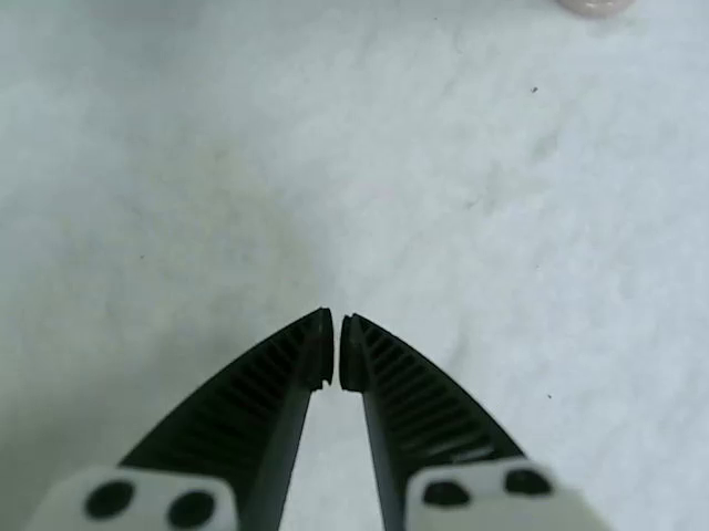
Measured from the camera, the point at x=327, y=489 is 15.7cm away.
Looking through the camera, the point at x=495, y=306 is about 16.9cm away.
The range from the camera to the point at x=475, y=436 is 8.9cm.
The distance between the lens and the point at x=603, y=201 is 17.7cm.
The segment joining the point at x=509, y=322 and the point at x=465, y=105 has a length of 7.7cm.
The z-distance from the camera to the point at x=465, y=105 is 17.7cm.
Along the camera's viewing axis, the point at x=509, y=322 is 16.9cm out.
